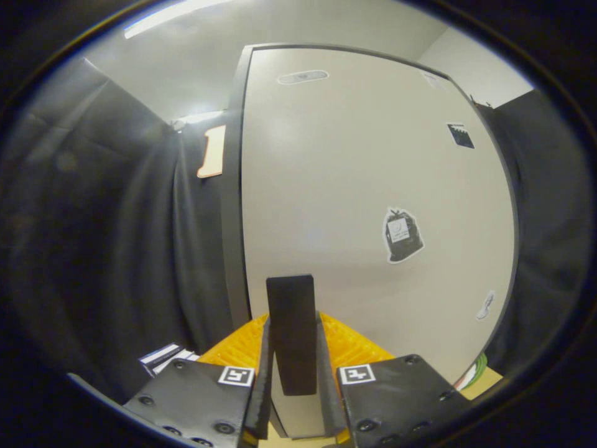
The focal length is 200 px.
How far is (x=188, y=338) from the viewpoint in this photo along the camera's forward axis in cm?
66.1

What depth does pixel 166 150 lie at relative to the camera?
0.771 m

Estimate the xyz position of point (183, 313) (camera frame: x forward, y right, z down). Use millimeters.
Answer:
(696, -498, 435)

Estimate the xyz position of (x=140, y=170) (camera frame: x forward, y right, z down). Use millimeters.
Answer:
(631, -650, -265)

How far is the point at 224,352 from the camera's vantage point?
8.0 cm

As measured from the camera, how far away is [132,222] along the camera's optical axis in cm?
59.6

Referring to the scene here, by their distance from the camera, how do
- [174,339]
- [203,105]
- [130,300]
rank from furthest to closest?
[203,105], [174,339], [130,300]

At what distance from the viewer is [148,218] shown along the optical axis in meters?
0.673

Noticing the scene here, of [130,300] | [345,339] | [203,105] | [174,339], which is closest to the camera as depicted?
[345,339]

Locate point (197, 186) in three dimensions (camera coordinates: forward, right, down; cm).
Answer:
(78.5, -43.0, -18.8)

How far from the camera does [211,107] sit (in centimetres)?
99.6

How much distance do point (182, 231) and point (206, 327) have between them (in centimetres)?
47.6

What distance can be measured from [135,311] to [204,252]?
411mm

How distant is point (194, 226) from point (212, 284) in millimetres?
276

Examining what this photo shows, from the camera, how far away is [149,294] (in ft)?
1.972

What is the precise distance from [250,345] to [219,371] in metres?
0.032

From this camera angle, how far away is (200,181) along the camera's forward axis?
78.7cm

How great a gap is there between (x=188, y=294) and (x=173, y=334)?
22.9 cm

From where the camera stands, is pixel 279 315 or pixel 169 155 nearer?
pixel 279 315

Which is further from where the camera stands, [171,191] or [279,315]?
[171,191]

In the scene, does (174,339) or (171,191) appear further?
(171,191)

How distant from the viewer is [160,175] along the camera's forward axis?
2.410 ft

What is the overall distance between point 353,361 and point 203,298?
80.5 cm
